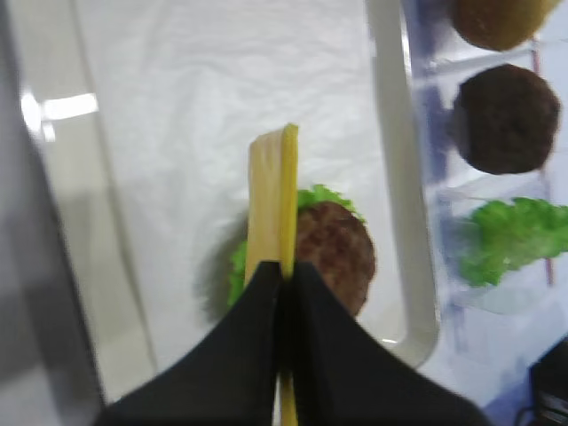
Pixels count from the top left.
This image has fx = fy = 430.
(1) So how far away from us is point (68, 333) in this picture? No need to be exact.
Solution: 9 inches.
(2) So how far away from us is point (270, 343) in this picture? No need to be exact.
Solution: 3 inches.
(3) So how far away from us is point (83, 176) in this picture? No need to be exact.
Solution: 9 inches.
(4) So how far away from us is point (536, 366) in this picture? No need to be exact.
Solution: 20 inches.
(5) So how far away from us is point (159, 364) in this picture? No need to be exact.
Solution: 10 inches.
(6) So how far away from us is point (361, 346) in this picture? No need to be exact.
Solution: 3 inches.
